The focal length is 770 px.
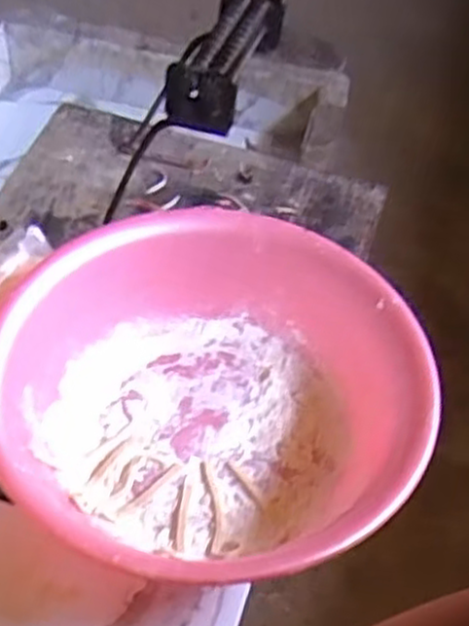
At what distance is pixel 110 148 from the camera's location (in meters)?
1.127

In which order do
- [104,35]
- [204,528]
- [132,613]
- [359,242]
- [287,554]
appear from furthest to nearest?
[104,35], [359,242], [204,528], [132,613], [287,554]

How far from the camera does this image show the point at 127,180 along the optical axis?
1046mm

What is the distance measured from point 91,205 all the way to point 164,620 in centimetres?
58.5

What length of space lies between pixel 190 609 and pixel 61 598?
119 mm

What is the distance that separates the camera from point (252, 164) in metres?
1.105

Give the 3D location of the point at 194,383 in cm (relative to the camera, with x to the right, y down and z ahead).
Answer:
(-4.5, 7.9, 85.6)

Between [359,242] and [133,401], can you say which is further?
[359,242]

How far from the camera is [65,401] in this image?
803mm

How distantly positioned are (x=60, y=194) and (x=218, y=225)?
0.913 ft

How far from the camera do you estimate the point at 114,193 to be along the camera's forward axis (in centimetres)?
106.7

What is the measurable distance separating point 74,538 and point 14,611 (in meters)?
0.118

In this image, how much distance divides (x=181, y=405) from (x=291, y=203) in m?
0.367

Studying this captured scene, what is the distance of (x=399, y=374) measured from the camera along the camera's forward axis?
794 millimetres

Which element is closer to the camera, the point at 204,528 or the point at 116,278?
the point at 204,528

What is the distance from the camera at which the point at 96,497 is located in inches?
29.22

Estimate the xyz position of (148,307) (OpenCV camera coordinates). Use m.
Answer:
(-0.100, -0.005, 0.896)

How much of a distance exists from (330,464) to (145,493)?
0.630 ft

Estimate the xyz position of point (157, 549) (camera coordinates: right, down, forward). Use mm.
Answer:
(-73, 224, 703)

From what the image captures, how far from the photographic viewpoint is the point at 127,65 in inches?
98.75

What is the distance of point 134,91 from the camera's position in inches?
100.44

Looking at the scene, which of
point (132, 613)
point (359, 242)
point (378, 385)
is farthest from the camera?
point (359, 242)
